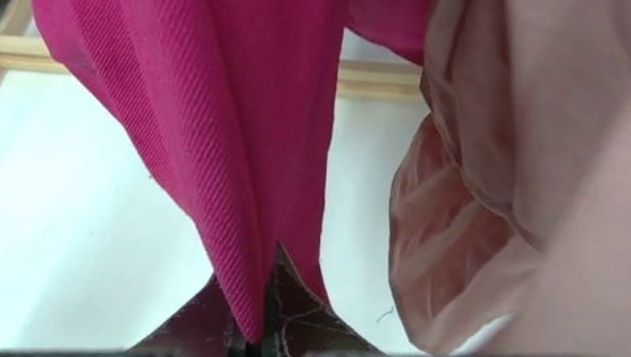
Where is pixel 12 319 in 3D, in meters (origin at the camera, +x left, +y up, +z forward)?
(0.257, -0.119, 0.459)

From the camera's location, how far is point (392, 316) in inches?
17.05

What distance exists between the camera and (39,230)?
0.494m

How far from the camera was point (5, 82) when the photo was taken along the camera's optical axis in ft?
1.881

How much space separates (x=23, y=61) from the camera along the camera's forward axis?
1.863 ft

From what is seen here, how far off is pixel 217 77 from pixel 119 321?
1.357ft

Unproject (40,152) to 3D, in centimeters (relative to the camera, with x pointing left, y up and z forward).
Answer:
(26.7, 2.5, 53.0)

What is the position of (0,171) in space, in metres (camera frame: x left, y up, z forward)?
(0.305, 0.007, 0.526)

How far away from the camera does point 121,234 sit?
484 millimetres

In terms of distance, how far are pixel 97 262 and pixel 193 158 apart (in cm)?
42.9

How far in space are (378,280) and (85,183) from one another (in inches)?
10.97

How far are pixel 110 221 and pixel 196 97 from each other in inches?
17.34

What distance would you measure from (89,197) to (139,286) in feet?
0.337

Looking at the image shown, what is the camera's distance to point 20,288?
1.543 ft

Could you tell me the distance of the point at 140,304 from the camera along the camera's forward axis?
0.454 meters

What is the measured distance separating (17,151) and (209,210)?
523 mm

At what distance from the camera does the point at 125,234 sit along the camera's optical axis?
0.484 meters

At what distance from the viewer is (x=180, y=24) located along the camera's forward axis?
8.2 centimetres
